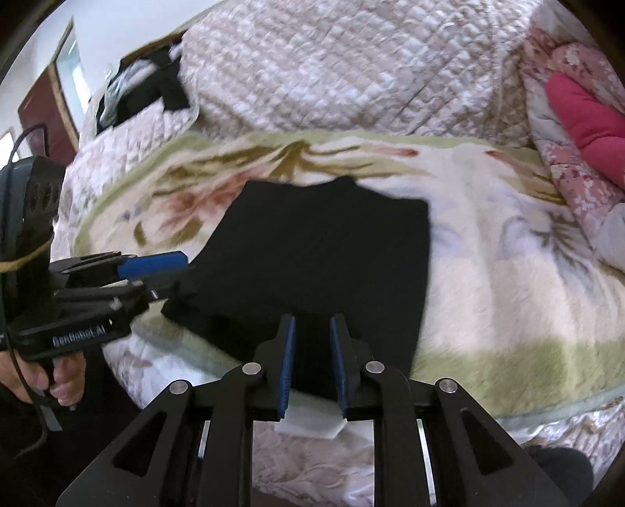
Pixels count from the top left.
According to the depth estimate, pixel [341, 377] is 8.2 cm from the camera.
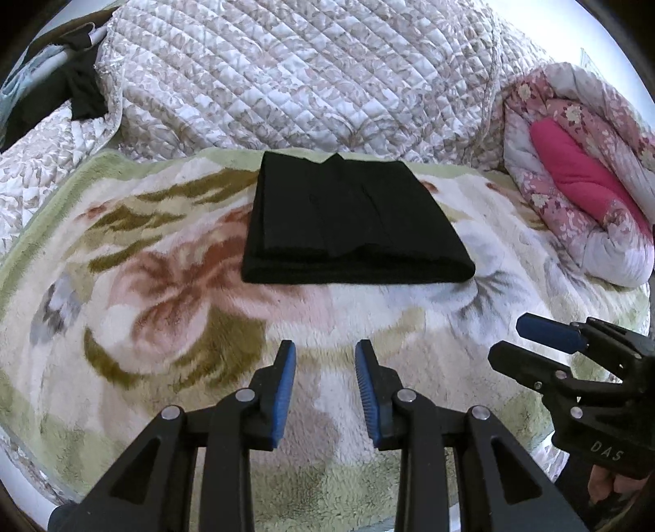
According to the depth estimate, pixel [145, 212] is 22.5 cm from the camera.
